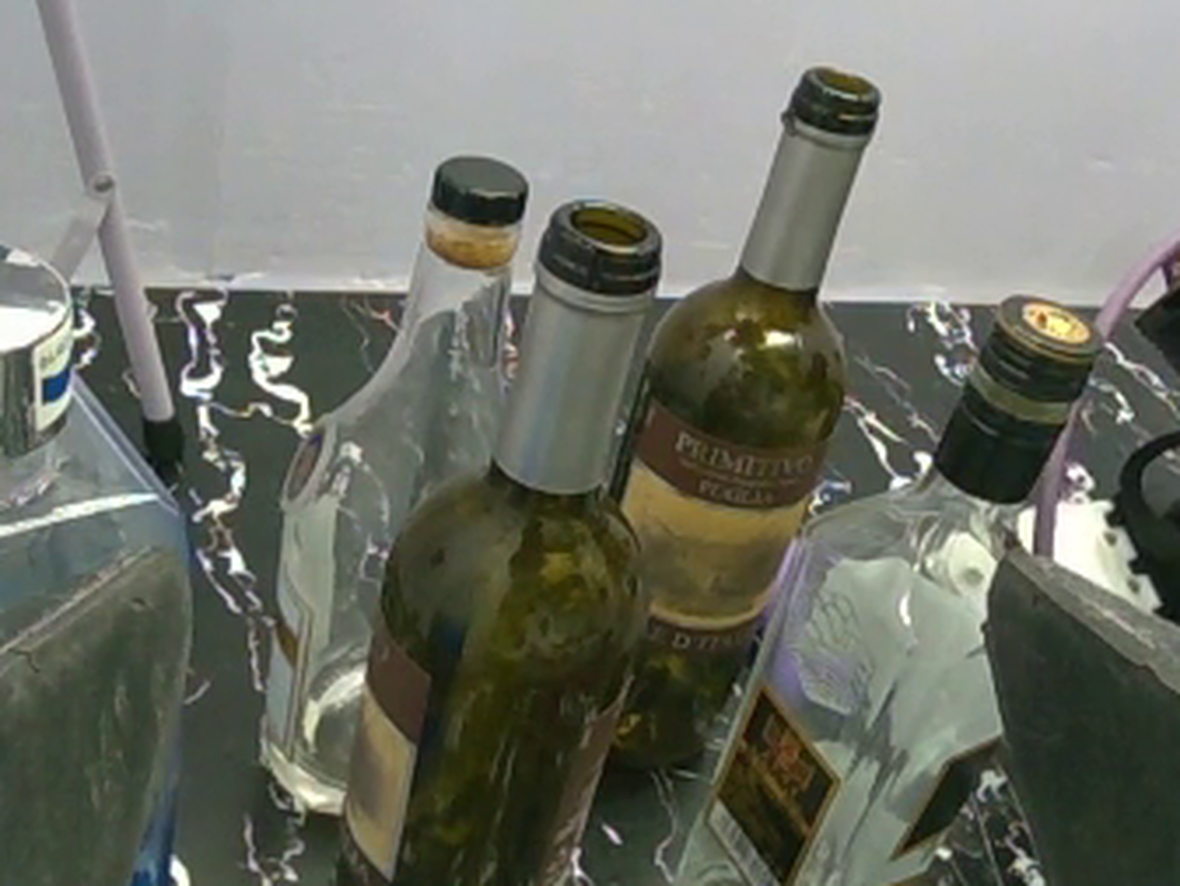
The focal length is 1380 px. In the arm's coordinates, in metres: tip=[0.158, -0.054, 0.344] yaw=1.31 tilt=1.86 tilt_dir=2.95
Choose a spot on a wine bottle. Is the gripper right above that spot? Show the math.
Wine bottle: pixel (509, 618)
Going straight down, the gripper lands: below the picture
Gap right in the picture ≈ 0.011 m
Gap up in the picture ≈ 0.153 m
Picture right, in the arm's axes = (cos(yaw), sin(yaw)) = (cos(1.31), sin(1.31)) = (0.258, 0.966)
Picture up, in the arm's axes = (-sin(yaw), cos(yaw)) = (-0.966, 0.258)
Move = gap right × picture right + gap up × picture up = 0.011 × (0.258, 0.966) + 0.153 × (-0.966, 0.258) = (-0.145, 0.050) m
Target = tip + move = (0.158, -0.054) + (-0.145, 0.050) = (0.013, -0.004) m
Length of the move = √((-0.145)² + 0.050²) = 0.153 m
Lined up (within 0.02 m)? 0.153 ≥ 0.02, so no
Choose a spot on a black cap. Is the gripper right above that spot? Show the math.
Black cap: pixel (477, 194)
Going straight down, the gripper lands: below the picture
Gap right in the picture ≈ -0.018 m
Gap up in the picture ≈ 0.259 m
Picture right, in the arm's axes = (cos(yaw), sin(yaw)) = (cos(1.31), sin(1.31)) = (0.258, 0.966)
Picture up, in the arm's axes = (-sin(yaw), cos(yaw)) = (-0.966, 0.258)
Move = gap right × picture right + gap up × picture up = -0.018 × (0.258, 0.966) + 0.259 × (-0.966, 0.258) = (-0.255, 0.049) m
Target = tip + move = (0.158, -0.054) + (-0.255, 0.049) = (-0.097, -0.005) m
Length of the move = √((-0.255)² + 0.049²) = 0.260 m
Lined up (within 0.02 m)? 0.260 ≥ 0.02, so no
